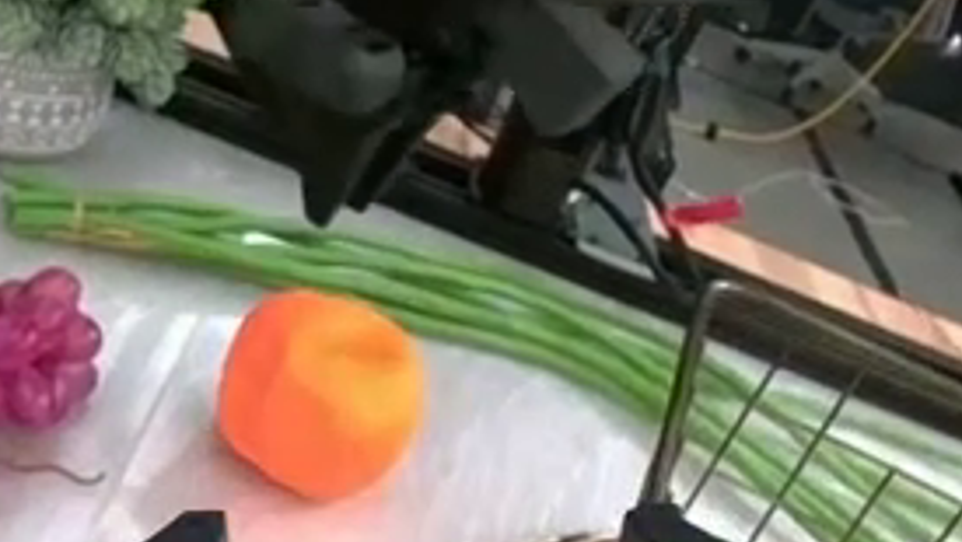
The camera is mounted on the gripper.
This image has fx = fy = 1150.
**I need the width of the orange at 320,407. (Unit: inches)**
3

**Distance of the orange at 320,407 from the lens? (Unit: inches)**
15

